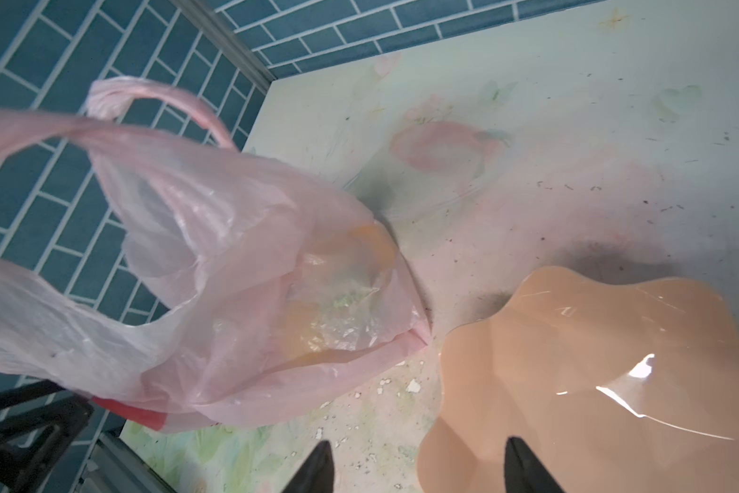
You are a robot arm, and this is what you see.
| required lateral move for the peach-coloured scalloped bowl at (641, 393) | right |
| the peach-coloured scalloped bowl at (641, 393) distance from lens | 254mm |
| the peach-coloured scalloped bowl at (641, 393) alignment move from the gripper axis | 183mm to the right / 108mm down |
